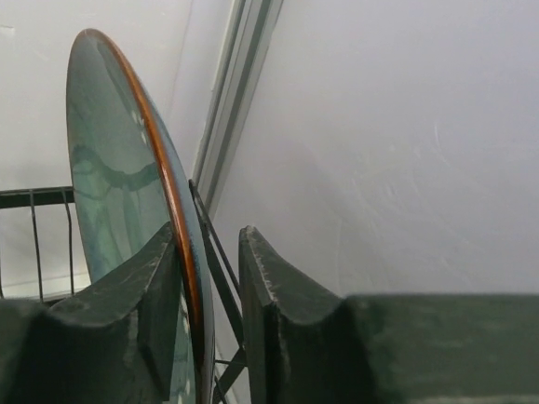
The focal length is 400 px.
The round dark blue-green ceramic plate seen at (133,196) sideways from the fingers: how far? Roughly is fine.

Something like 4 cm left.

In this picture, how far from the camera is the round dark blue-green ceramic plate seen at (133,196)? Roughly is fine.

Its depth is about 21 cm.

